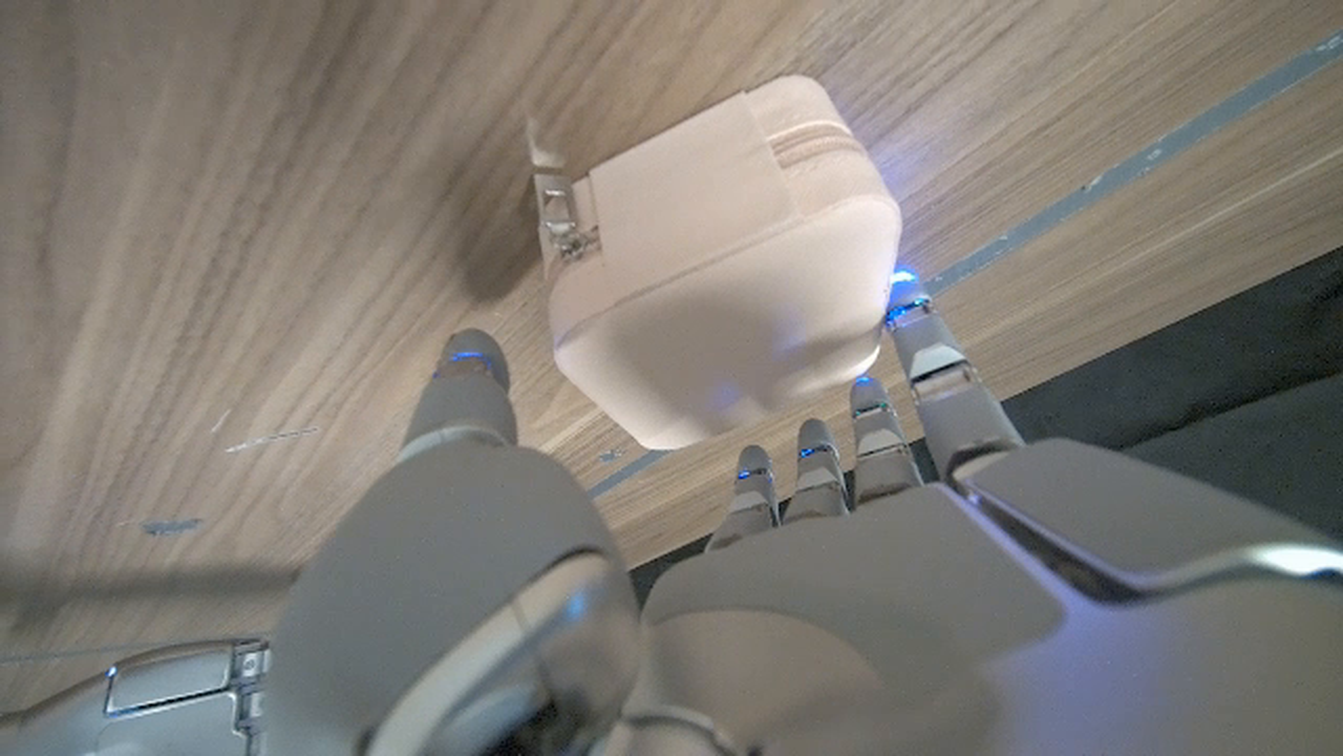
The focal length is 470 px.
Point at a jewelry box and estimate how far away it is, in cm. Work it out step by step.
Pixel: (722, 265)
Edges: (549, 294), (899, 234)
Apparent span = √((899 − 549)² + (294 − 234)²) = 355 px
True span ≈ 8.8 cm
Distance = focal length × true span ÷ apparent span = 470 × 8.8 ÷ 355 = 11.7 cm
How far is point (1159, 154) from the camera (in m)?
0.19
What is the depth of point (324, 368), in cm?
17.3
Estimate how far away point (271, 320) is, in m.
0.15
